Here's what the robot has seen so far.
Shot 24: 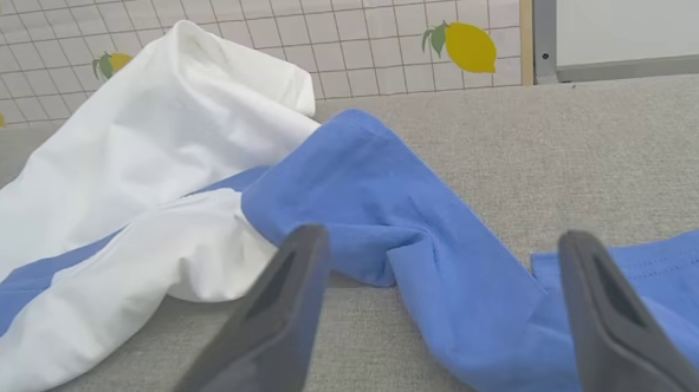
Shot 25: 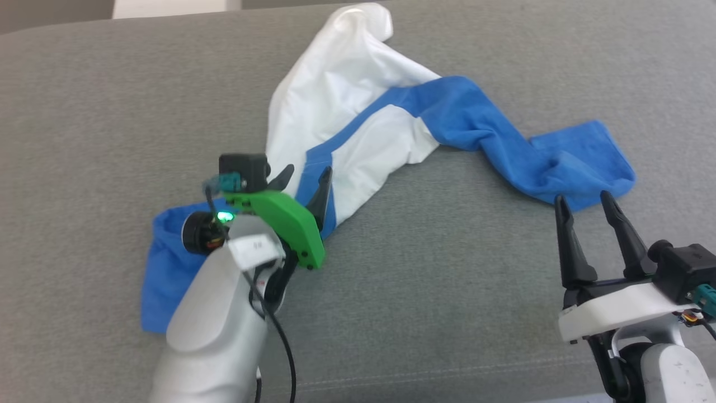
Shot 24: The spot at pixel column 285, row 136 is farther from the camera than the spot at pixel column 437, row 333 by 12.4 cm.
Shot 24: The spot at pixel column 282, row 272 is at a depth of 9.7 cm.
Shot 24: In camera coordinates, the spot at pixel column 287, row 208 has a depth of 28.3 cm.
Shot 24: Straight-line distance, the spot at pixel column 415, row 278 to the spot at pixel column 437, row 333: 3.1 cm.
